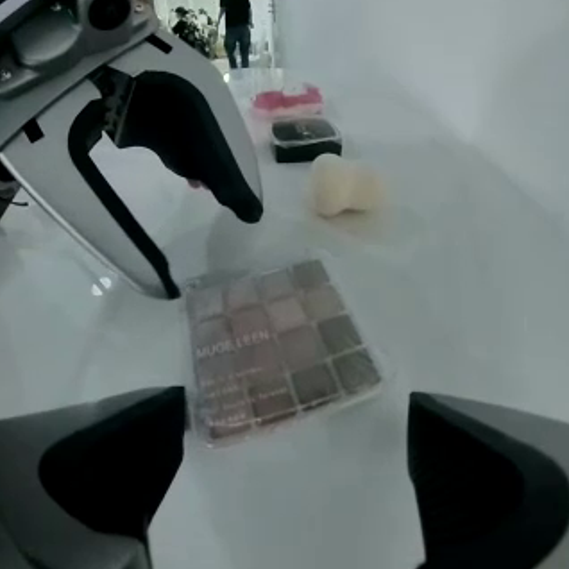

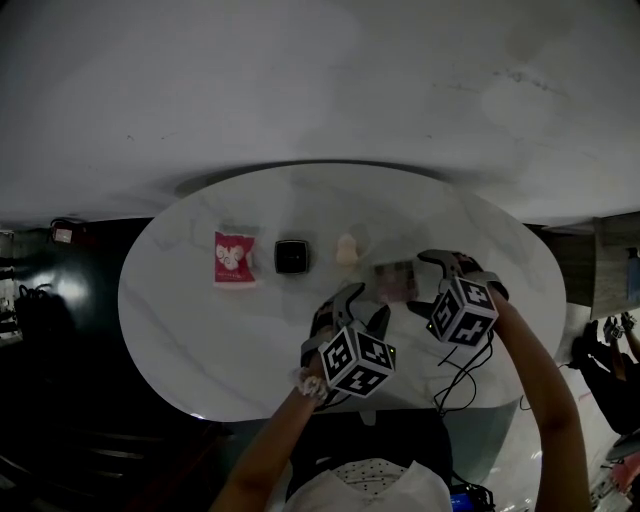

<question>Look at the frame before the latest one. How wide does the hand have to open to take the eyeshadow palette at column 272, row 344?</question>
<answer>3.3 inches.</answer>
